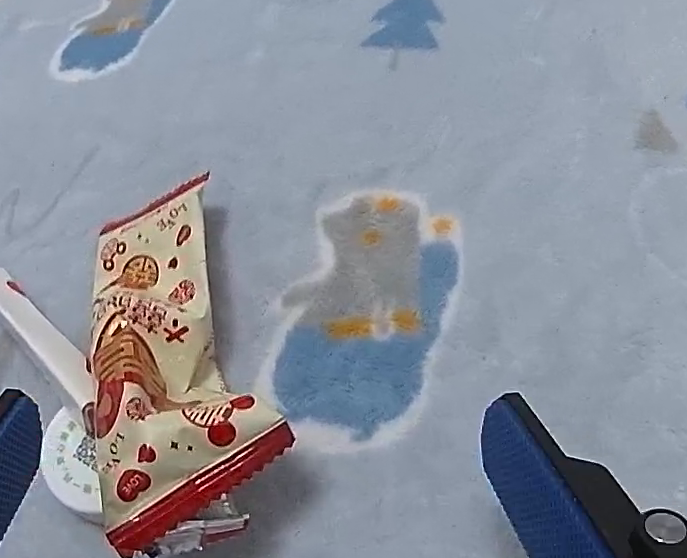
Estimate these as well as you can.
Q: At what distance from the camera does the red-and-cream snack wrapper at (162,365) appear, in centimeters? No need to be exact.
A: approx. 16 centimeters
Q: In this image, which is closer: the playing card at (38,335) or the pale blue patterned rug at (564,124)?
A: the playing card
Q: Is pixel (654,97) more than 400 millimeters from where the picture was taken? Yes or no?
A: no
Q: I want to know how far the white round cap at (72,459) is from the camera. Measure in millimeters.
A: approx. 159 millimeters
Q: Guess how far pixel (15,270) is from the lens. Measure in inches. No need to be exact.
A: approx. 8 inches
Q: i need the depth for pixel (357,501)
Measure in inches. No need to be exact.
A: approx. 6 inches
